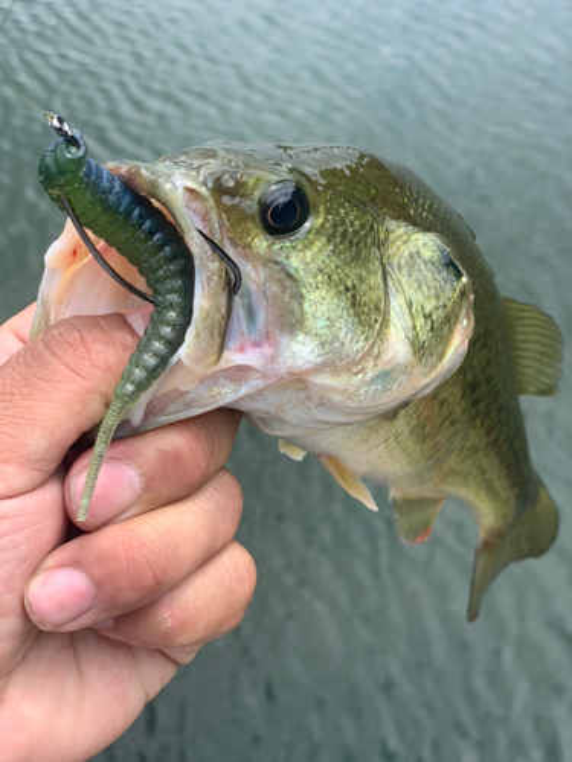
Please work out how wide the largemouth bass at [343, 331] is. ~7.9 centimetres
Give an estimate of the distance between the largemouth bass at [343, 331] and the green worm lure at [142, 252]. ~5.6 centimetres
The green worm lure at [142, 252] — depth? ~17.8 centimetres
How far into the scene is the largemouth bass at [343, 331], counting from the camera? ~20.2 centimetres
